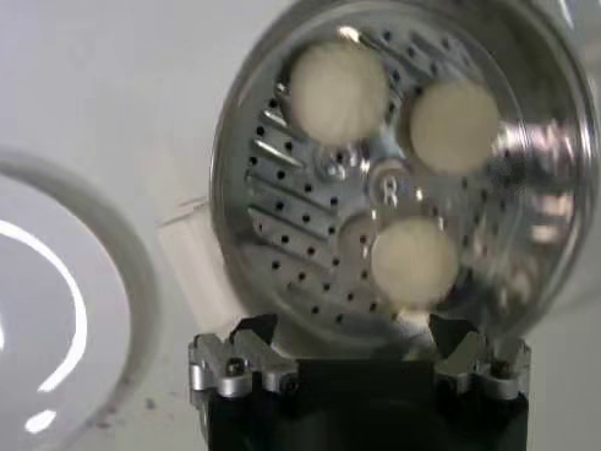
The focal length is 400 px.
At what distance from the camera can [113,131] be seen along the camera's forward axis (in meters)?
0.432

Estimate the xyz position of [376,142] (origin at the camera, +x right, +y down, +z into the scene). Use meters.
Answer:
(0.065, -0.070, 0.335)

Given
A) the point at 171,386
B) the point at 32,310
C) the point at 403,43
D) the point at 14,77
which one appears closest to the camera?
the point at 403,43

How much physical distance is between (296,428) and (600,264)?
2.181 ft

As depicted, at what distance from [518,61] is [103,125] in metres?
0.399

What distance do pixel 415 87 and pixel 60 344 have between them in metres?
0.456

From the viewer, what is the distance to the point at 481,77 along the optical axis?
34.1cm

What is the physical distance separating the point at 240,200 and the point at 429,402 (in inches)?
8.84

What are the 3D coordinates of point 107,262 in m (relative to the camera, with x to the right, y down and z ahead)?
(-0.200, 0.039, 0.435)

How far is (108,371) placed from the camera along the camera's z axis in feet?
1.502

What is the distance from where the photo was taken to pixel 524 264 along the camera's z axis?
13.40 inches

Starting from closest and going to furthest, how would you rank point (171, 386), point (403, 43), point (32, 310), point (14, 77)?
point (403, 43)
point (14, 77)
point (32, 310)
point (171, 386)

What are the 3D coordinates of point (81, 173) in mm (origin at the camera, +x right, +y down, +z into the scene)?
(-226, -54, 435)

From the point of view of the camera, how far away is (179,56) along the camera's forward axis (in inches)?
16.92

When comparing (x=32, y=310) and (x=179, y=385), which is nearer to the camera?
(x=32, y=310)

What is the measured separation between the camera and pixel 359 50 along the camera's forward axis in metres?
0.278

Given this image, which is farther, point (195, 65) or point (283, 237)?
point (195, 65)

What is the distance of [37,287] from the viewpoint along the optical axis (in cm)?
44.6

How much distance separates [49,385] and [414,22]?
1.724ft

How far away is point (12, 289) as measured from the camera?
443mm

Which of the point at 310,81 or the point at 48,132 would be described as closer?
the point at 310,81

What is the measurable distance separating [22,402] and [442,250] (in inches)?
18.91

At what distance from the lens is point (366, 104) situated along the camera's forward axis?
27.5 cm
